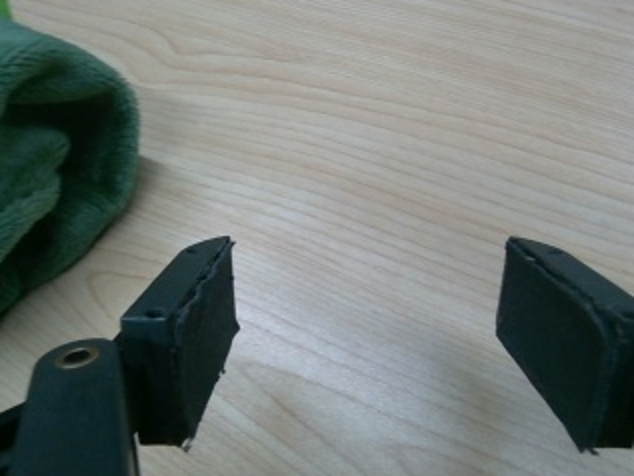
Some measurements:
(1) what depth is the point at column 335, row 403 at
Give it in mm. Answer in JSON.
Solution: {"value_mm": 123}
(2) Length of the straight line joining the point at column 297, row 183 and the point at column 335, row 403, in mm? Answer in JSON.
Solution: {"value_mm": 83}
(3) Seen from the camera, which is farther off, the point at column 547, row 103 or the point at column 315, row 425? Answer in JSON.
Solution: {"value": "point at column 547, row 103"}
(4) Checking: how far is the point at column 547, row 103 from the point at column 393, row 189, in mm? Answer in JSON.
Solution: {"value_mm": 78}
(5) Estimate how far from the lens the point at column 297, row 183 is. Give it in mm. Answer in JSON.
Solution: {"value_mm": 168}
(6) how far the point at column 401, row 159 from the point at column 311, row 53
Give it in mm. Answer in JSON.
Solution: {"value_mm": 81}
